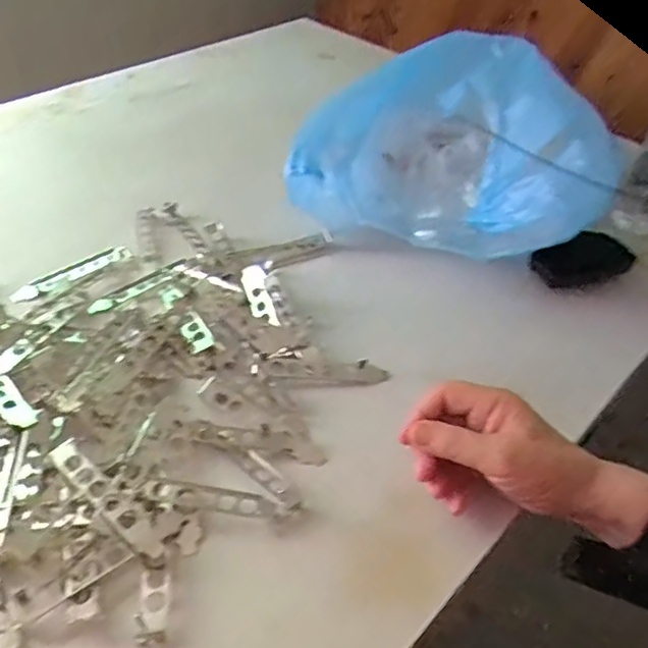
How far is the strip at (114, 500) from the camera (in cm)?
42.9
